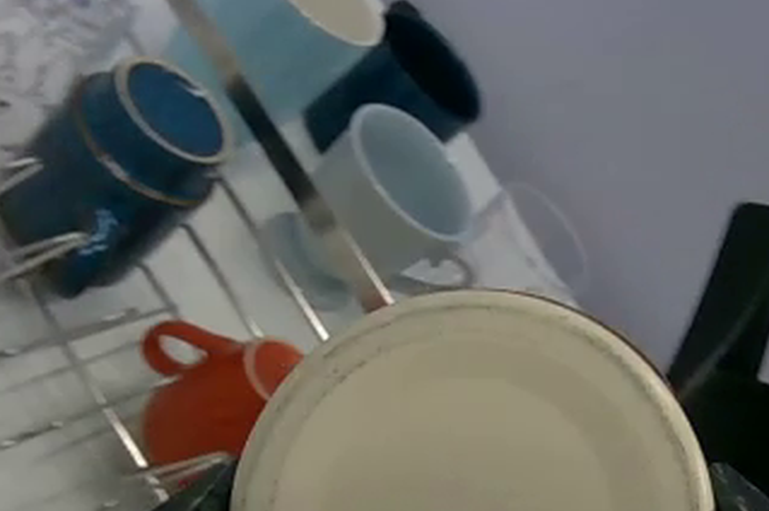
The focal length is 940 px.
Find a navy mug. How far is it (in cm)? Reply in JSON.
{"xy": [128, 153], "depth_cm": 34.7}
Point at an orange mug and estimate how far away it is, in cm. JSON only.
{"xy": [203, 413], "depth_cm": 36.4}
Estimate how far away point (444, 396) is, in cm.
12.5
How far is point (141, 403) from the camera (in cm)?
41.1
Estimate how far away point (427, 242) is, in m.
0.49
